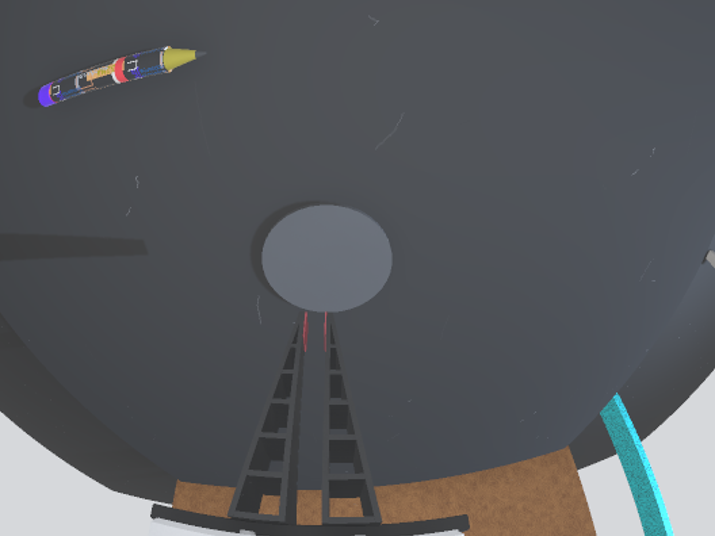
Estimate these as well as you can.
Query: Which is at less depth: the marker @ (117, 73) or the coaster @ (327, 257)?
Result: The marker.
Query: Depth of the spot at (179, 389) from the viewer? Measure in inches. Roughly is fine.
Result: 12 inches.
Query: How far is it from the coaster @ (327, 257) over to the marker @ (117, 73)? Measure in inches. Roughly is fine.
Result: 7 inches.
Query: How far away does the spot at (434, 133) sit from the point where this was shot? Measure in inches. Roughly is fine.
Result: 7 inches.
Query: The spot at (475, 322) and the spot at (39, 378): which one is nearer to the camera?
Result: The spot at (475, 322).
Query: Is distance camera to the spot at (443, 420) smaller than 27 inches? Write 1 for yes and 0 for no.
Result: 1
Query: Where along the depth axis is the spot at (522, 326), counting from the camera? Measure in inches. Roughly is fine.
Result: 11 inches.
